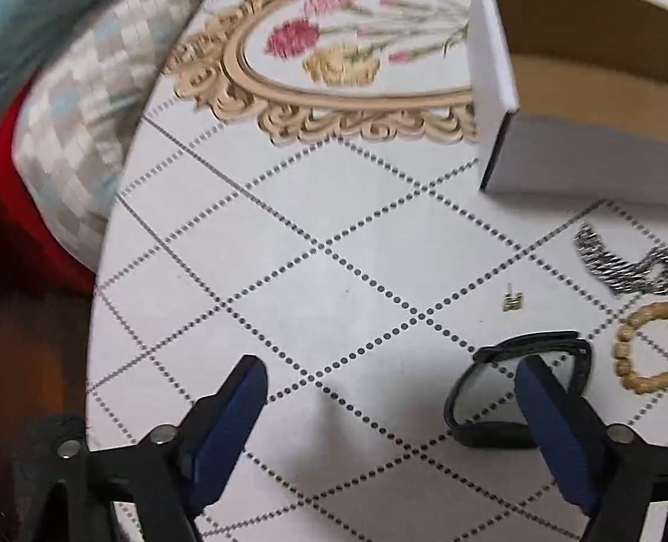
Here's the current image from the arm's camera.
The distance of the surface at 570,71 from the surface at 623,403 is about 213 mm.
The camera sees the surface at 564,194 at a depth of 166 mm.
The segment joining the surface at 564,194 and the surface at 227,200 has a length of 191 mm.
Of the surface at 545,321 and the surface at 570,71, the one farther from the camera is the surface at 570,71.
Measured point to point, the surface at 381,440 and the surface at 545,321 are 100 mm apart.
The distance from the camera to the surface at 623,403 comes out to 137 mm.
